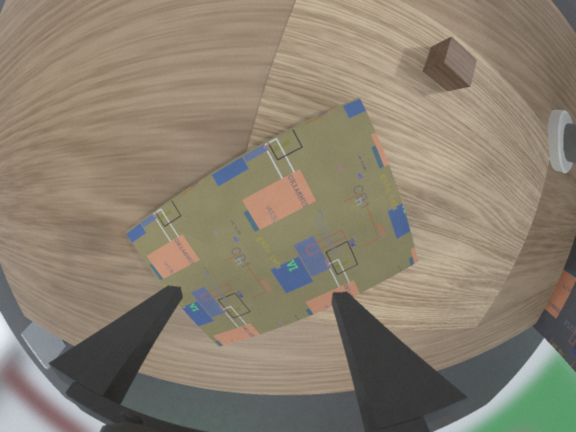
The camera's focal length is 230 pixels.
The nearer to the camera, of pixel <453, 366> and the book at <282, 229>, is the book at <282, 229>.
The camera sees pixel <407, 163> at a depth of 6.1 inches.
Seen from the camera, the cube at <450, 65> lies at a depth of 4.1 inches.
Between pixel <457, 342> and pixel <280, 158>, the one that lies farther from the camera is pixel <457, 342>.
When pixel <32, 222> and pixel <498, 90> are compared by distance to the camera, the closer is pixel <498, 90>.
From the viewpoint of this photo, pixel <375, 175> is 5.2 inches away.
